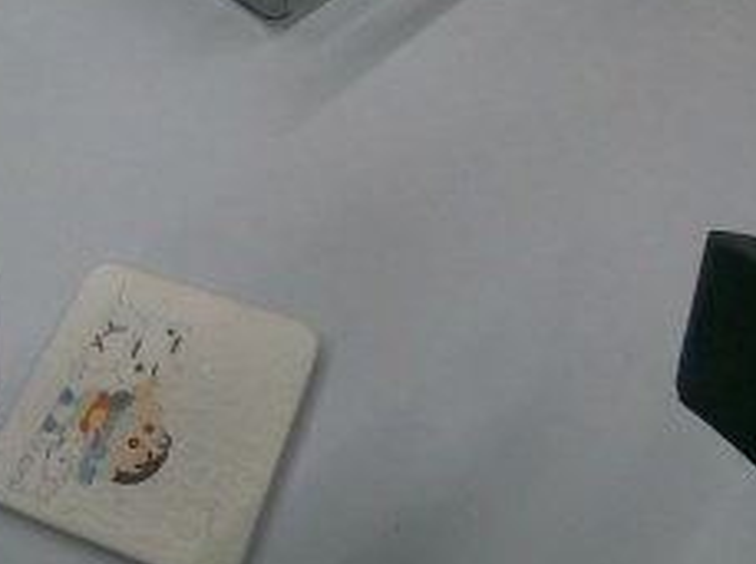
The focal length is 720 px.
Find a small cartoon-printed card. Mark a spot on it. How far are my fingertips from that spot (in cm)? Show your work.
Where the fingertips would meet: pixel (345, 260), depth ≈ 11.2 cm
Small cartoon-printed card: pixel (133, 460), depth ≈ 14.7 cm
Forward = object depth − fingertip depth = 14.7 − 11.2 = 3.5 cm
Right of the fingertips ≈ -4.0 cm
Down from the fingertips ≈ 4.2 cm
Total distance = √(forward² + right² + down²) = √(3.5² + (-4.0)² + 4.2²) = 6.8 cm
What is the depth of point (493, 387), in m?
0.154
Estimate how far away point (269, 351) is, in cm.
15.7
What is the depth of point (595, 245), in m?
0.170
